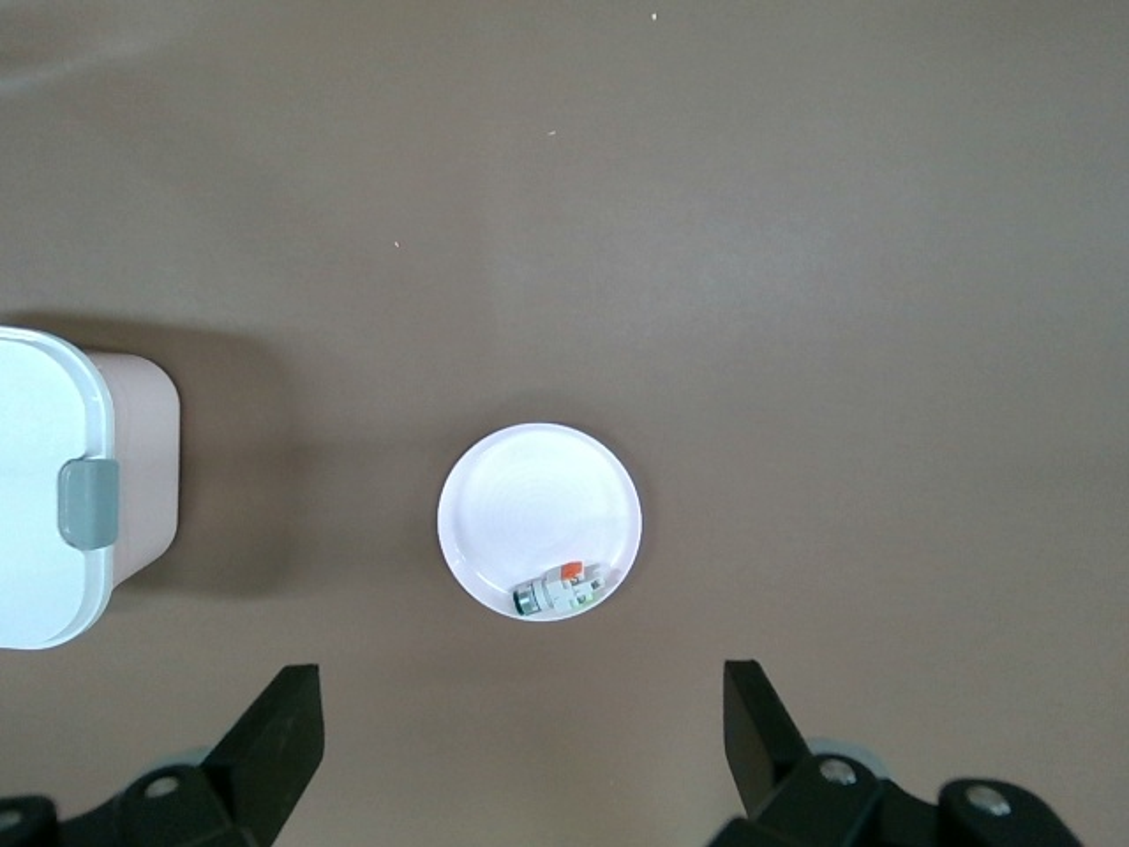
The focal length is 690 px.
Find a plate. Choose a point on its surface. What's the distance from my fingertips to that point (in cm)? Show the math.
Where the fingertips would meet: pixel (523, 674), depth ≈ 16.4 cm
Plate: pixel (538, 498), depth ≈ 62.6 cm
Ahead = object depth - fingertip depth = 62.6 - 16.4 = 46.2 cm
Right of the fingertips ≈ -1.6 cm
Down from the fingertips ≈ 0.6 cm
Total distance = √(ahead² + right² + down²) = √(46.2² + (-1.6)² + 0.6²) = 46.2 cm
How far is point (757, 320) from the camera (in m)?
0.604
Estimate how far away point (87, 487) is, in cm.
47.9
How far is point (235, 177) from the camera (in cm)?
60.2
